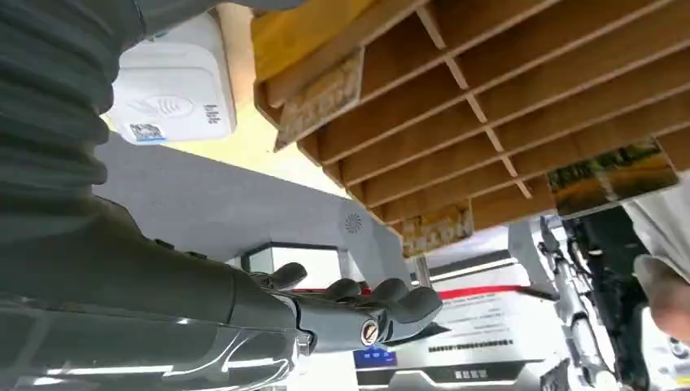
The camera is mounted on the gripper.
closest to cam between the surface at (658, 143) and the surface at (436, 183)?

The surface at (658, 143)

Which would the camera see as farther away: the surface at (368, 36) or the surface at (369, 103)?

The surface at (369, 103)

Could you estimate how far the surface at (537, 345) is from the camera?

647.6 cm

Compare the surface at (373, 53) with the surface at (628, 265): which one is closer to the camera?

The surface at (373, 53)

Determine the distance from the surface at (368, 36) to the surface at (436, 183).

12.2 cm

